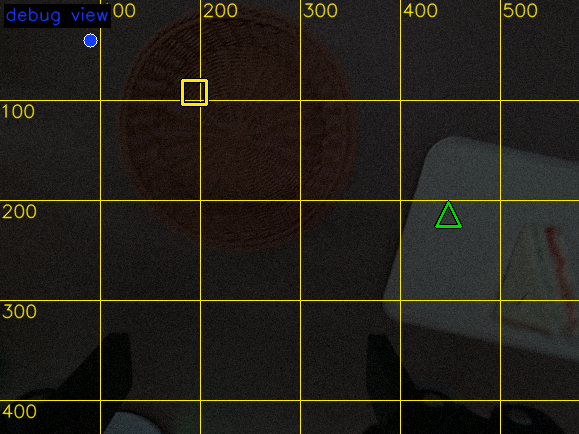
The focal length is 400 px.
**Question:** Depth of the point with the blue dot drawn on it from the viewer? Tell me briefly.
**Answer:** Estimated at 0.514 m.

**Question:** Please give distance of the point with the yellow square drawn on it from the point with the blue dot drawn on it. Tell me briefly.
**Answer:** Straight line: 0.155 m.

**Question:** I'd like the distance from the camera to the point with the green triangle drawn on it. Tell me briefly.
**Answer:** Estimated at 0.547 m.

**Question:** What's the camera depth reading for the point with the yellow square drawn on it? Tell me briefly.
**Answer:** I'd estimate 0.510 m.

